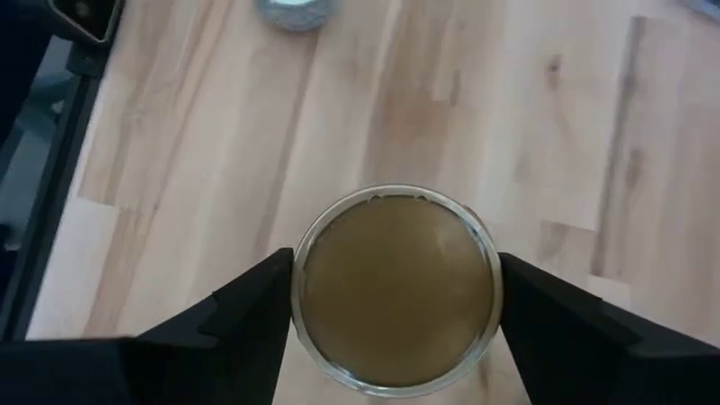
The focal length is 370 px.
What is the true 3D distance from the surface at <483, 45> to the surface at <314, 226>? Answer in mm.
Somewhere around 229mm.
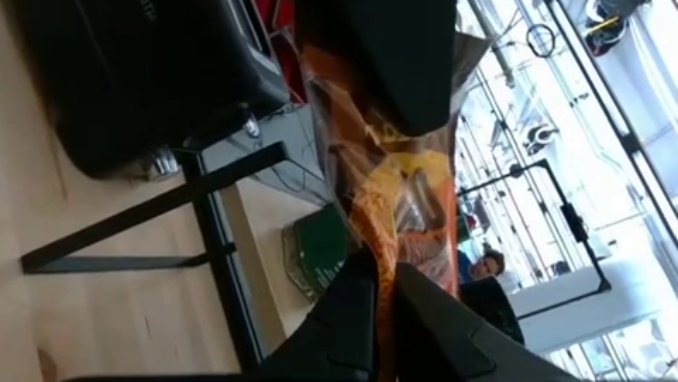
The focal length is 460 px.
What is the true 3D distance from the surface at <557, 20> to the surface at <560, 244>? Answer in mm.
Somewhere around 1677mm.
